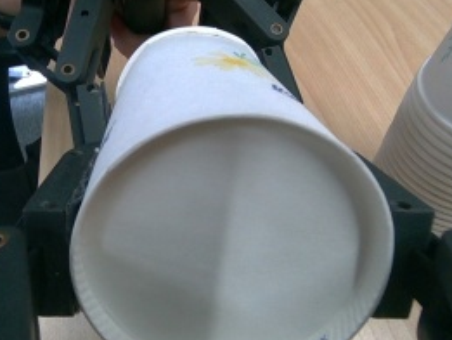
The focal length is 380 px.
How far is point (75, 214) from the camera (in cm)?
7.7
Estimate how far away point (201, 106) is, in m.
0.065
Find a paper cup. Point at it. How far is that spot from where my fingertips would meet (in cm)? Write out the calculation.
Where the fingertips would meet: at (203, 176), depth: about 11.2 cm
Paper cup: at (232, 241), depth: about 7.1 cm
Ahead = object depth - fingertip depth = 7.1 - 11.2 = -4.1 cm
Right of the fingertips: about 0.2 cm
Down from the fingertips: about 0.9 cm
Distance = sqrt(ahead^2 + right^2 + down^2) = sqrt((-4.1)^2 + 0.2^2 + 0.9^2) = 4.2 cm
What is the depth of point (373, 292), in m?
0.072
